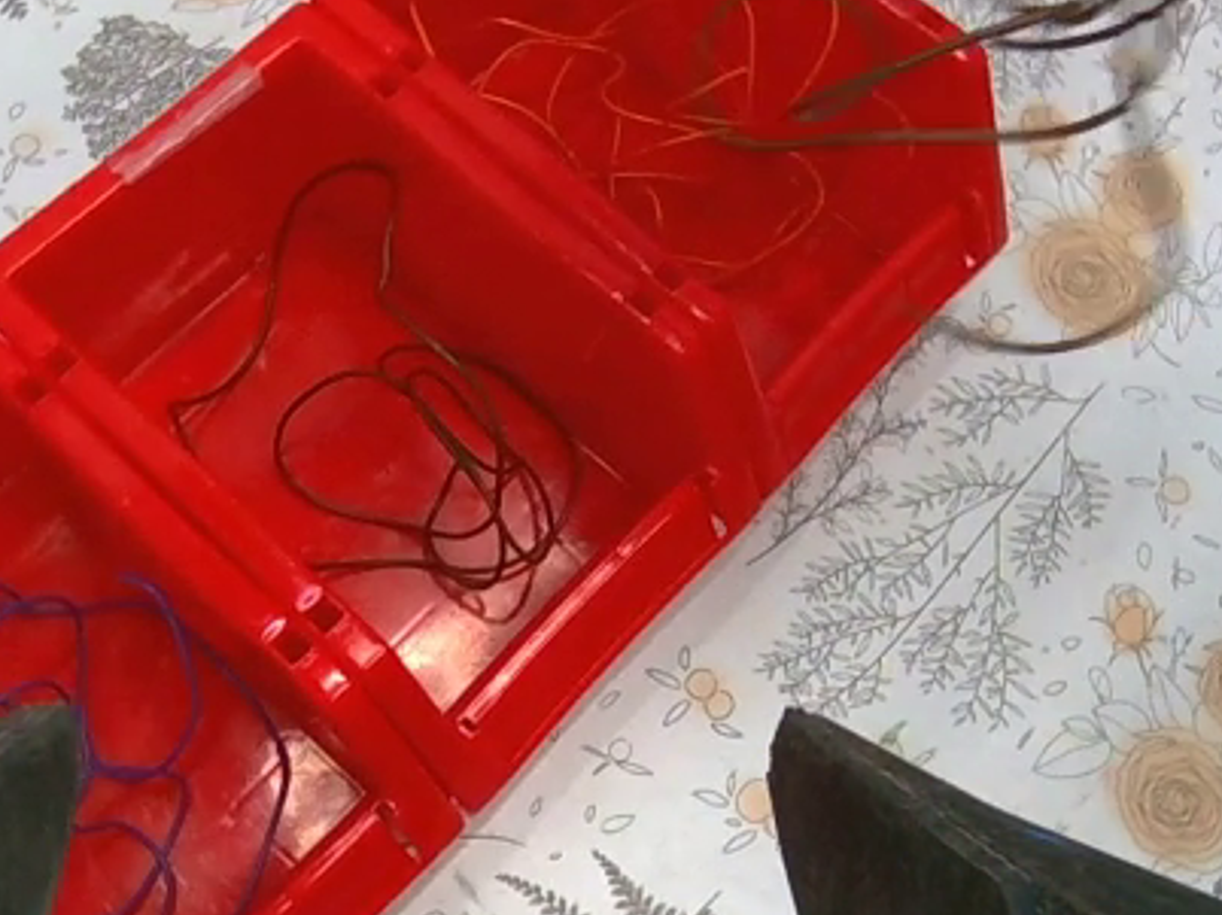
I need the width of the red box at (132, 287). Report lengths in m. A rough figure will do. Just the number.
0.12
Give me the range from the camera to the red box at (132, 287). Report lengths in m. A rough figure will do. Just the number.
0.33
